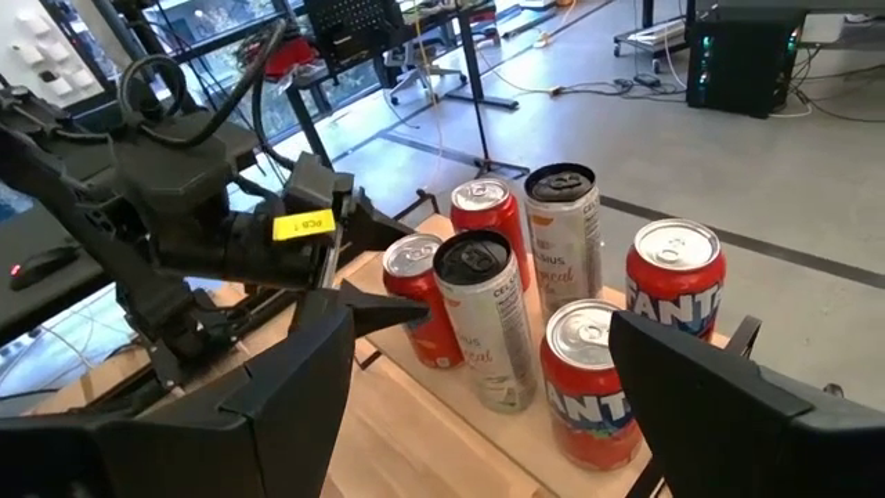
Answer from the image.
lateral correction for the red can at pixel <674, 256> = Right by 5.6 inches.
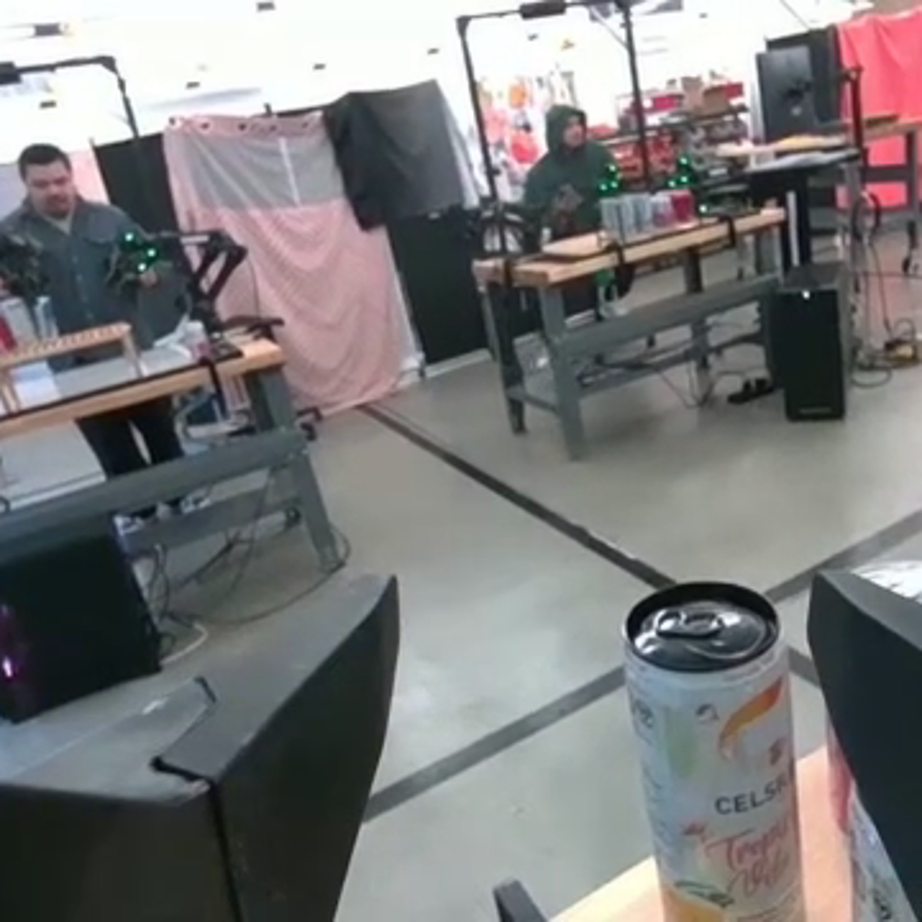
lateral correction for the white can at pixel <705, 664> = Right by 1.7 inches.
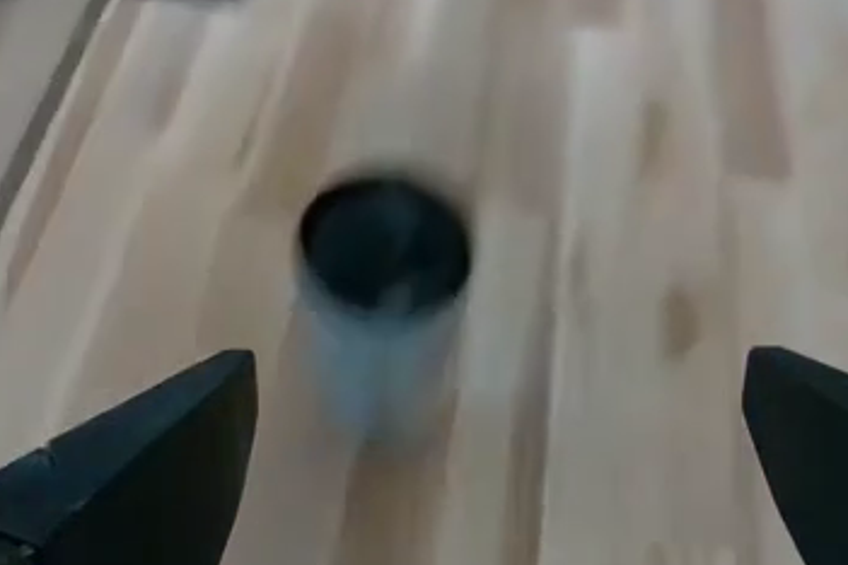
lateral correction for the white can at pixel <380, 230> = Left by 1.1 inches.
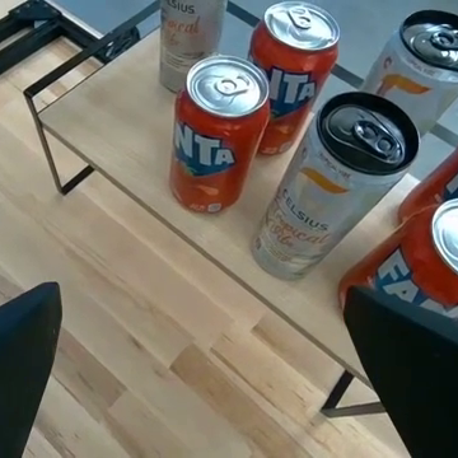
lateral correction for the red can at pixel <295, 37> = Right by 3.0 inches.
